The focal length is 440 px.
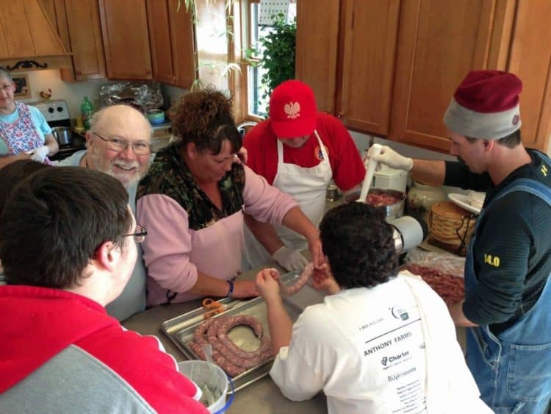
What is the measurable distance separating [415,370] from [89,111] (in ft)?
14.1

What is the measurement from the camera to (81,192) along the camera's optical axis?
73cm

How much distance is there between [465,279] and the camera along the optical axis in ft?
4.55

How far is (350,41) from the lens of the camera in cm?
240

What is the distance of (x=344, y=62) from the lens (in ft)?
8.11

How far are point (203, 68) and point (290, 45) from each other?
1105 millimetres

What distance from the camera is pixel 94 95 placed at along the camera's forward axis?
4.67 m

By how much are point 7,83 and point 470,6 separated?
2.82 metres

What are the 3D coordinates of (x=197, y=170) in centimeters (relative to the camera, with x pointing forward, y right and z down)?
(159, -28, -13)

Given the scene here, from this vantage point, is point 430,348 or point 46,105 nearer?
point 430,348

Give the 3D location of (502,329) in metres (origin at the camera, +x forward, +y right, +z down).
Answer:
(1.35, 0.69, 0.37)

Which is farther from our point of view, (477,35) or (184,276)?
(477,35)

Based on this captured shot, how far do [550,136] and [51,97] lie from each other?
4.33 meters

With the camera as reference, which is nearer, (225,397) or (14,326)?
(14,326)

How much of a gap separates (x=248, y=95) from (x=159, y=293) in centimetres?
286

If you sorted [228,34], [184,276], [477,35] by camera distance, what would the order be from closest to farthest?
[184,276]
[477,35]
[228,34]

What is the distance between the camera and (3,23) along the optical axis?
3449mm

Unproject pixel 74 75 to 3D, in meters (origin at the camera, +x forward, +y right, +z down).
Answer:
(4.24, -1.93, -1.26)

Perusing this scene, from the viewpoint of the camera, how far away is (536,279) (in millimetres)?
1250

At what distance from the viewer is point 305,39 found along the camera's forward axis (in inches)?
105

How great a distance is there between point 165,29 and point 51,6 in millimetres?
999

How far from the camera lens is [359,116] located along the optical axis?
249cm

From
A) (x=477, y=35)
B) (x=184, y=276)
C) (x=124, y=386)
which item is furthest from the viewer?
(x=477, y=35)
